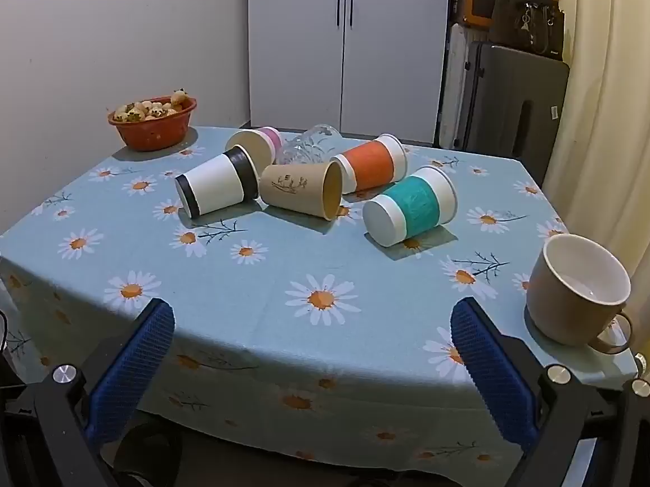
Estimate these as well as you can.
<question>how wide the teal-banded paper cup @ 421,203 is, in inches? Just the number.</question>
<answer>2.4</answer>
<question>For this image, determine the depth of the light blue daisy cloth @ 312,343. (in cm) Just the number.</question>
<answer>26.2</answer>
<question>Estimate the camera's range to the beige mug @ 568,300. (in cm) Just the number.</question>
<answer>20.9</answer>
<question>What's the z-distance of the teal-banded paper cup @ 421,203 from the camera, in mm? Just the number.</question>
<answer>352</answer>
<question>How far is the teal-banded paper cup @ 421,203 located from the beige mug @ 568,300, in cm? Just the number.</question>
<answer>18.4</answer>
